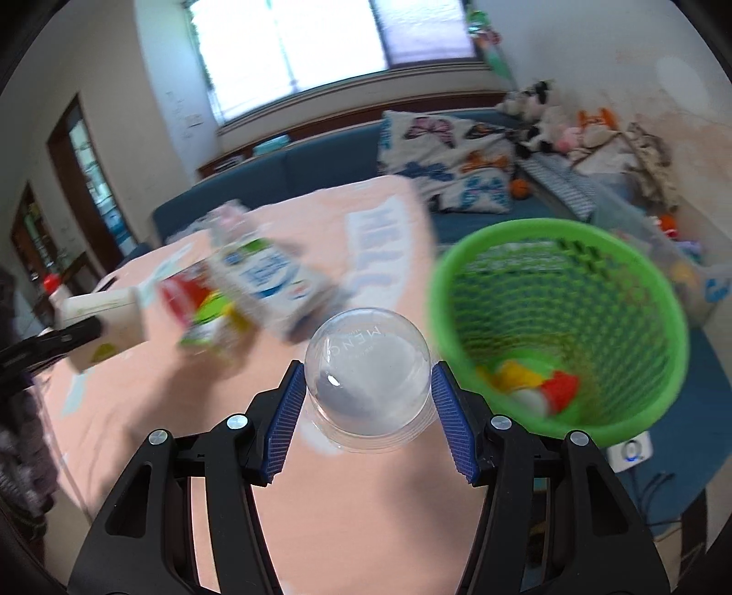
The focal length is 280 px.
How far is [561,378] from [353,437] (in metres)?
0.382

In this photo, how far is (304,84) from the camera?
1568 millimetres

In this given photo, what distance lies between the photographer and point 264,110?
1617 millimetres

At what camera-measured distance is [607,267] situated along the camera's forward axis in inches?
9.82

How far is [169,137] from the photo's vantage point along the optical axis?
1193 millimetres

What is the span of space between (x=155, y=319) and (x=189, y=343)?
23.0 centimetres

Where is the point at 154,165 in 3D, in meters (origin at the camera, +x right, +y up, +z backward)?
(-1.397, 0.840, -1.292)

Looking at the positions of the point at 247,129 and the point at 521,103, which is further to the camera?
the point at 247,129

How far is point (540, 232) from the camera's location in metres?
0.289

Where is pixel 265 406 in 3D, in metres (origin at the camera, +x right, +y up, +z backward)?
(-0.034, -0.036, -0.083)

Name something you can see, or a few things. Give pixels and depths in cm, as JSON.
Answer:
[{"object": "green basket", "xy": [562, 328], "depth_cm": 34.7}, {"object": "dome lid", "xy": [369, 365], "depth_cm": 10.9}]

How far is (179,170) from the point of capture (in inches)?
52.81

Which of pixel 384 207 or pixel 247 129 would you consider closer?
pixel 384 207

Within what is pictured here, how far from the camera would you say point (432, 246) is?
1.086 ft

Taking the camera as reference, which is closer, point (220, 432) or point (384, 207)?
point (220, 432)

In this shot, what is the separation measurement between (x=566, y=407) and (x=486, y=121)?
119.6 centimetres

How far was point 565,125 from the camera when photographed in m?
0.752

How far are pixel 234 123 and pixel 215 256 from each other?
2.086 metres
